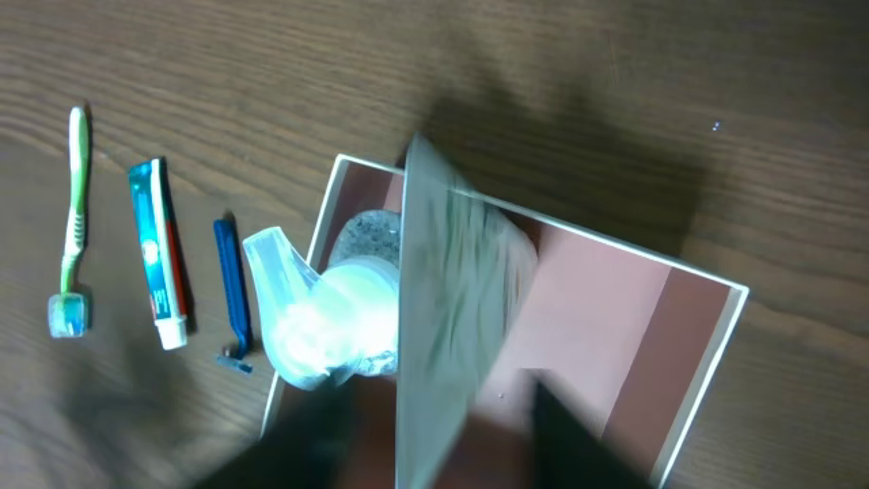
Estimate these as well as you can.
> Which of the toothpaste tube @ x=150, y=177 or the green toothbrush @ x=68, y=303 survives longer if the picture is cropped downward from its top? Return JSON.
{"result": "the green toothbrush"}
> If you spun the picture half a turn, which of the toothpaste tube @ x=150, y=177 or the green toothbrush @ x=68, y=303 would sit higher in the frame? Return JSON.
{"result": "the green toothbrush"}
